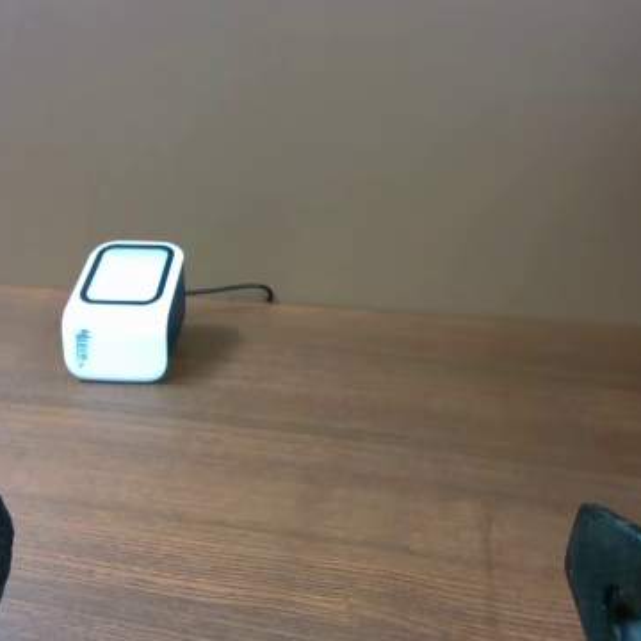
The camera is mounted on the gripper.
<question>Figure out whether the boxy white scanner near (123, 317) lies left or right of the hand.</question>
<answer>Left</answer>
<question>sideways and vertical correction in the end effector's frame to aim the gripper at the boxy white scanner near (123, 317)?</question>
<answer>Left 14.1 cm / down 12.7 cm</answer>
